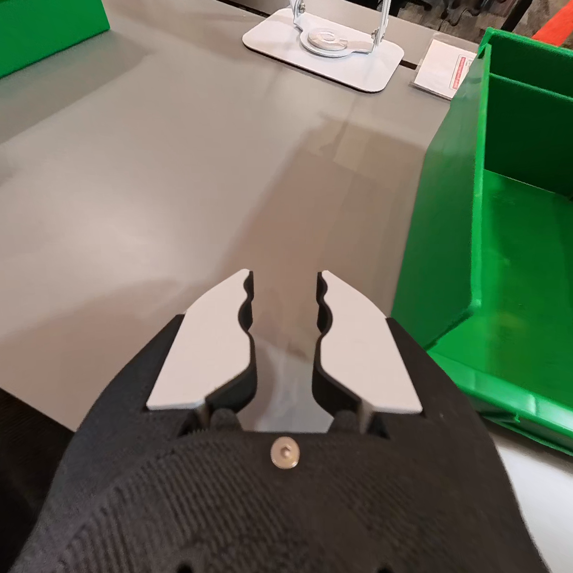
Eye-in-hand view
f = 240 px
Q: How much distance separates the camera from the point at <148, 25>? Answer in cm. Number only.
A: 35.5
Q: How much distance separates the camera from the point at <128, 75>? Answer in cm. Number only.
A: 29.9
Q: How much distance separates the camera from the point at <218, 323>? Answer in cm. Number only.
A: 9.0
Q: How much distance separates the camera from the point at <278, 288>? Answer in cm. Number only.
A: 19.7
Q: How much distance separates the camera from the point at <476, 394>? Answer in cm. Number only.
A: 12.6
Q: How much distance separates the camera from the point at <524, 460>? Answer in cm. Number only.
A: 16.0
